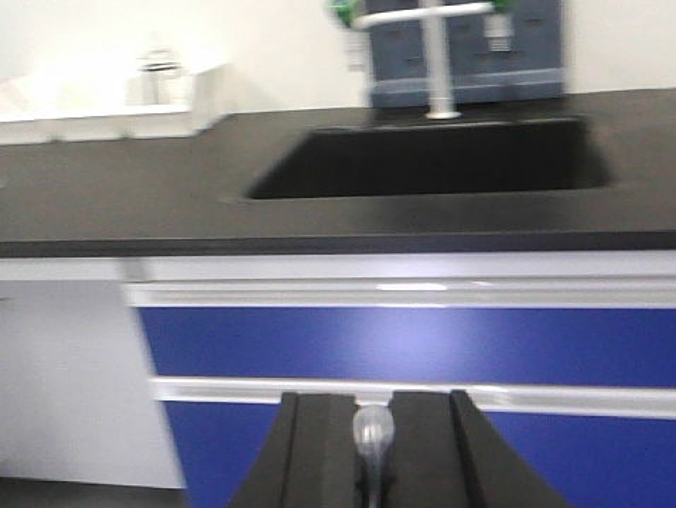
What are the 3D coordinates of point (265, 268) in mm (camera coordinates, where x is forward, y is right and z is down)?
(870, -90, 18)

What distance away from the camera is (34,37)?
5.234ft

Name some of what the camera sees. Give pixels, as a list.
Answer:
- thin clear dropper pipette (371, 436)

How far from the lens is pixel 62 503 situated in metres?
1.627

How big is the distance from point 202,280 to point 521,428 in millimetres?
443

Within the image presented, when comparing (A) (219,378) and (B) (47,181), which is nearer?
(A) (219,378)

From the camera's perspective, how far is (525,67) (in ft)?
4.492

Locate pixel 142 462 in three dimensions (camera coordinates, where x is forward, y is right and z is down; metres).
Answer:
(1.527, -0.418, 0.447)

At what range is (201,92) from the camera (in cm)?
147.7

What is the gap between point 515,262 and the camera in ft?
2.583

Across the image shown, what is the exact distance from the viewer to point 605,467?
33.53 inches

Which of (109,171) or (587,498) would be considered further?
(109,171)

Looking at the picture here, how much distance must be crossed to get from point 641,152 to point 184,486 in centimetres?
82.4

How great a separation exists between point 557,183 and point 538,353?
0.497m

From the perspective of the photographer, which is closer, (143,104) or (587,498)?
(587,498)

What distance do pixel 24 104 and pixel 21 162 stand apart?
37.2 centimetres

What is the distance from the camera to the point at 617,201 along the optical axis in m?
0.812

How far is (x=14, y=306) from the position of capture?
143.3 cm
